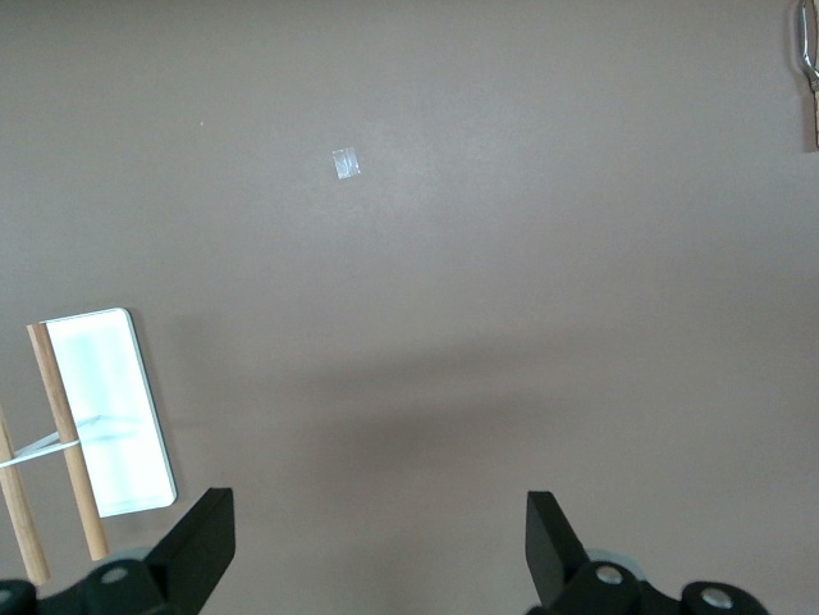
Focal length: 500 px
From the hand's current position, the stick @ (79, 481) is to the left.
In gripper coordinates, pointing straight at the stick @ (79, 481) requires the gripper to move down.
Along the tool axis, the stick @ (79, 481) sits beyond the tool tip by 29.8 cm.
